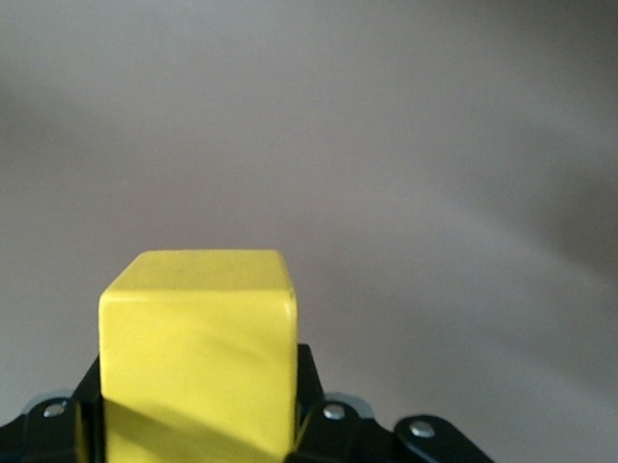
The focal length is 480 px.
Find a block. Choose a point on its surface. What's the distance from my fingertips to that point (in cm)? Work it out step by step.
Where the fingertips would meet: pixel (210, 370), depth ≈ 16.4 cm
Block: pixel (198, 324), depth ≈ 12.6 cm
Ahead = object depth − fingertip depth = 12.6 − 16.4 = -3.8 cm
Right of the fingertips ≈ -0.1 cm
Down from the fingertips ≈ -2.6 cm
Distance = √(ahead² + right² + down²) = √((-3.8)² + (-0.1)² + (-2.6)²) = 4.6 cm
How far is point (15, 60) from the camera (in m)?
0.480
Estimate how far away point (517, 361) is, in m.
0.460
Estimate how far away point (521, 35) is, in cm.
40.9
